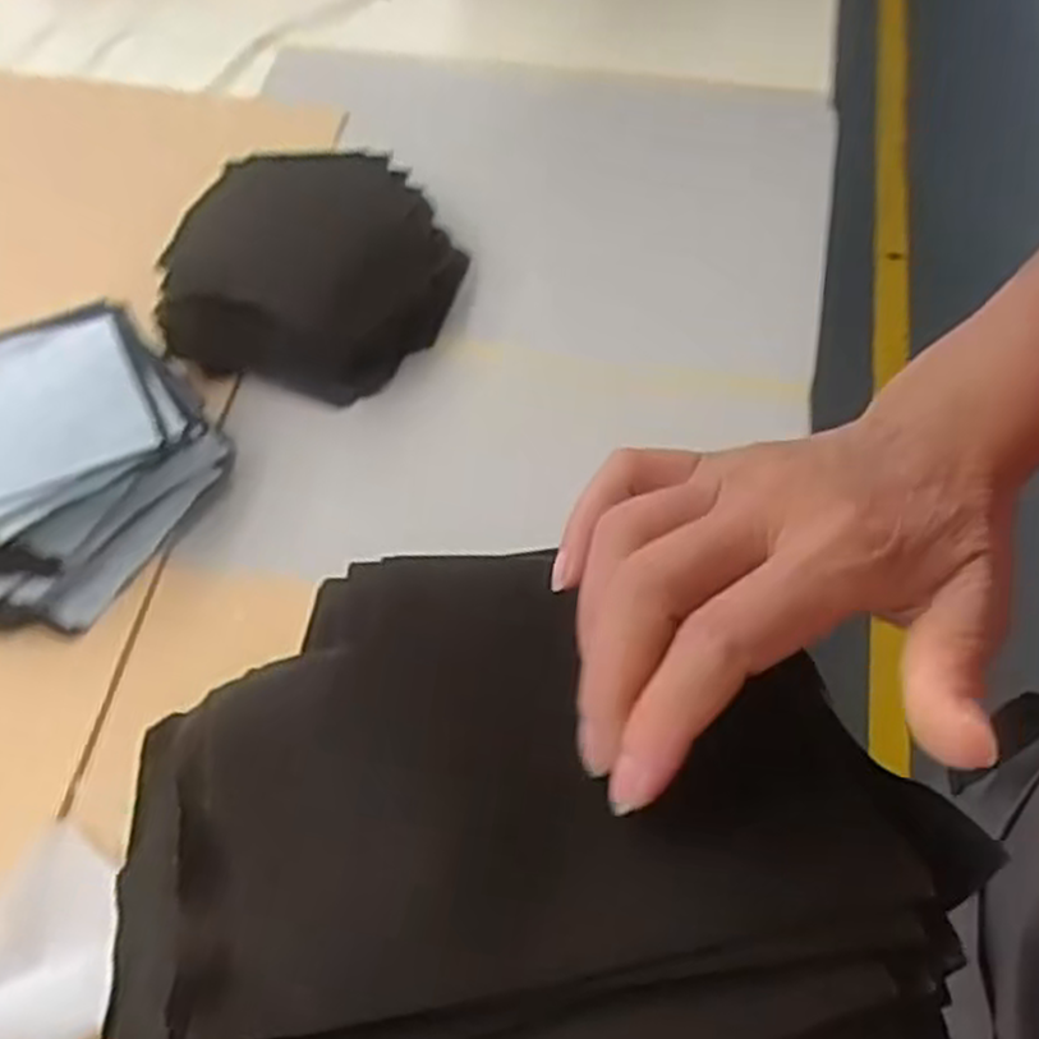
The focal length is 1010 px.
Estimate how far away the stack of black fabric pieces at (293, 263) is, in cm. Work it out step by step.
Opposite edges: (159, 271), (468, 271)
Real size: about 24.9 cm
Apparent size = 468 - 159 = 309 px
Depth = focal length * real size / apparent size = 1010 * 24.9 / 309 = 81.4 cm
